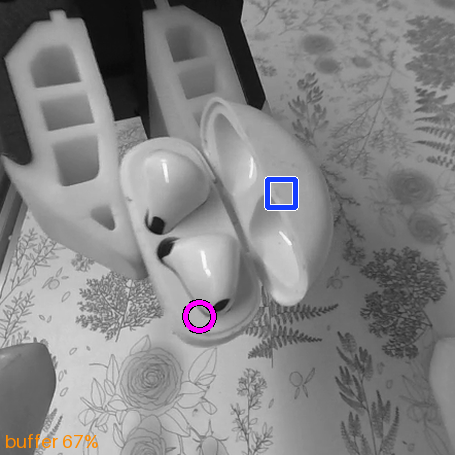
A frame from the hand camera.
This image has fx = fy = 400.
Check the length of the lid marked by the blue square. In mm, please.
39
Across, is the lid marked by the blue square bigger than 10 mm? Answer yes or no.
yes
